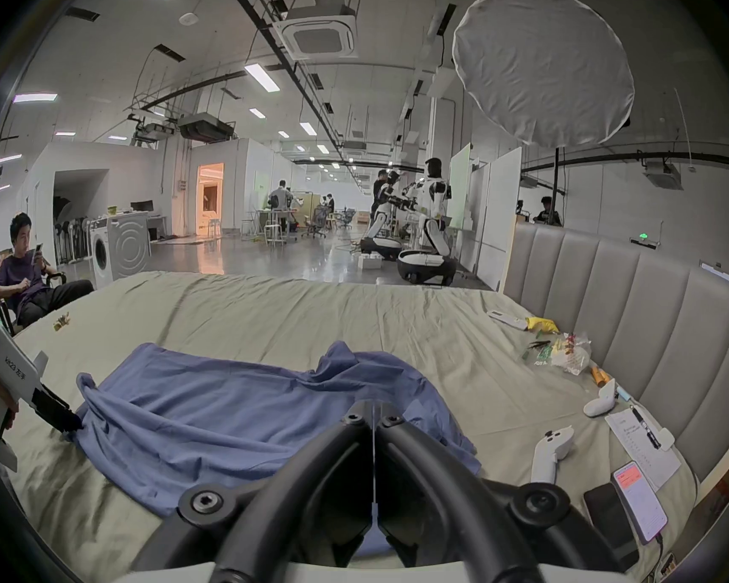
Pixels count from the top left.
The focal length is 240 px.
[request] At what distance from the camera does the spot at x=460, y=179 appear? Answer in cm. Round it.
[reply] Maybe 360 centimetres.
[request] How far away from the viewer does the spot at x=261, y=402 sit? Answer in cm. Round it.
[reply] Depth: 34 centimetres.
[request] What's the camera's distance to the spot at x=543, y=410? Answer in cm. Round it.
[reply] Roughly 33 centimetres from the viewpoint.
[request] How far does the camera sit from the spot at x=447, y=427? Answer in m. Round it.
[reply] Its depth is about 0.30 metres.
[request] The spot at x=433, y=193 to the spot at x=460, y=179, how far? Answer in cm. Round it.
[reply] roughly 155 centimetres
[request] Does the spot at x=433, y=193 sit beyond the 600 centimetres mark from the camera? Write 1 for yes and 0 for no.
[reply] 0
